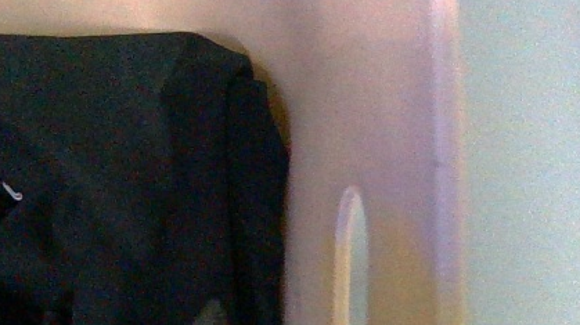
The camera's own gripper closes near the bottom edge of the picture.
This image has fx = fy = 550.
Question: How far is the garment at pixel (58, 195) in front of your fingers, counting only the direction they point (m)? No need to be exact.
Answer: About 0.11 metres.

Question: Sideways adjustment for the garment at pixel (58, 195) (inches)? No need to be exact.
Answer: Left: 3 inches.

